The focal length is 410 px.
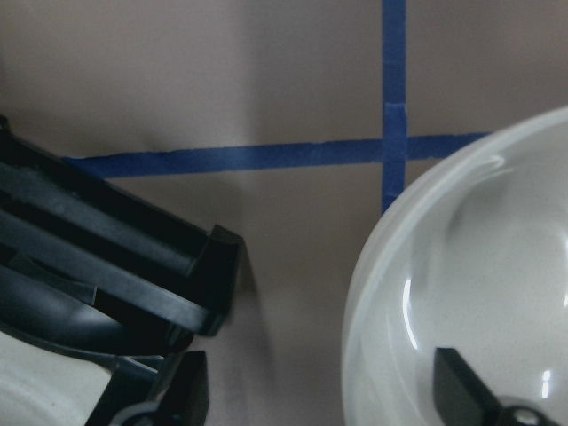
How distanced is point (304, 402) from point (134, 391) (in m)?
0.084

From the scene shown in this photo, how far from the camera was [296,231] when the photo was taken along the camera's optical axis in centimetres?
18.2

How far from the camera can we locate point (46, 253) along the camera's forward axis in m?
0.103

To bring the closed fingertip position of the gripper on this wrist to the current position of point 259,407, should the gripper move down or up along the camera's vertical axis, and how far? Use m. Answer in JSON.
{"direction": "down", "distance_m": 0.035}

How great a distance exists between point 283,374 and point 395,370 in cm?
5.2

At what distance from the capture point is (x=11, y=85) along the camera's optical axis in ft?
0.535

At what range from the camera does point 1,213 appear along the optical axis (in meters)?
0.100

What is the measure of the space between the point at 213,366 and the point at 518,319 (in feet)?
0.477

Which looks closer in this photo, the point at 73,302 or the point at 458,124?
the point at 73,302

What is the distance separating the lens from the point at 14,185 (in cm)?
12.1

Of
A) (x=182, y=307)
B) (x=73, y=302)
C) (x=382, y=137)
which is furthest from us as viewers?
(x=382, y=137)

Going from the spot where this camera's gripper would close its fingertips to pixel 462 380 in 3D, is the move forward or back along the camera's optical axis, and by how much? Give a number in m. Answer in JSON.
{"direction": "back", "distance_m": 0.040}

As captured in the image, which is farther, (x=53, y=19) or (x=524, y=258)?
(x=524, y=258)

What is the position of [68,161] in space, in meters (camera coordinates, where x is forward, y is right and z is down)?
(0.169, -0.089, -0.022)

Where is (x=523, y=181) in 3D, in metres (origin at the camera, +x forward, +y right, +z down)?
(0.178, 0.103, -0.014)

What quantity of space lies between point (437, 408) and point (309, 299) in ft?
0.245

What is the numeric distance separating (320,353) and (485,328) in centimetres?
7.8

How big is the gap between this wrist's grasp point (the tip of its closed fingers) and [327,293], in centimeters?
3.6

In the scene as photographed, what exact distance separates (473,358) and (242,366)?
0.108 metres

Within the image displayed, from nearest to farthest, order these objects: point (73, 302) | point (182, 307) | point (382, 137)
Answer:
point (182, 307)
point (73, 302)
point (382, 137)

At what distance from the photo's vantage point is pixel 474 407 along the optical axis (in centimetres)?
10.8

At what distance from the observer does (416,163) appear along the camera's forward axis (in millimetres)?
180

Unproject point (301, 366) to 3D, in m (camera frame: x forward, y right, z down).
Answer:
(0.195, 0.007, 0.072)

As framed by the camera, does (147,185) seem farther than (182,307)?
Yes

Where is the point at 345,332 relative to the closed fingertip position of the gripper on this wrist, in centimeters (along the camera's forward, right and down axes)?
(2.7, 1.4, -0.4)

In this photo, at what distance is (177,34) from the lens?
163 millimetres

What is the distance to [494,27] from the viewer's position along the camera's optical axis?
171 millimetres
